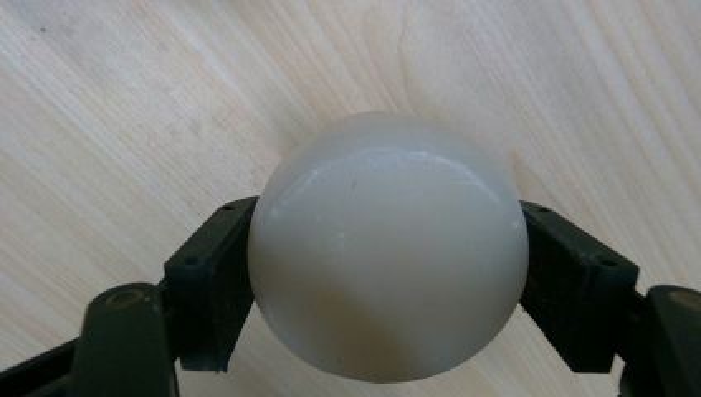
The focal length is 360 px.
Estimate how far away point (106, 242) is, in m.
0.151
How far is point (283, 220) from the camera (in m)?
0.076
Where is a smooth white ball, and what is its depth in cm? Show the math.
Location: (387, 240)
Edges: (289, 349), (481, 157)
Apparent span = √((481 − 289)² + (349 − 157)²) = 272 px
Physical span ≈ 6.2 cm
Distance from the camera = focal length × physical span ÷ apparent span = 360 × 6.2 ÷ 272 = 8.2 cm
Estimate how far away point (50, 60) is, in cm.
12.8
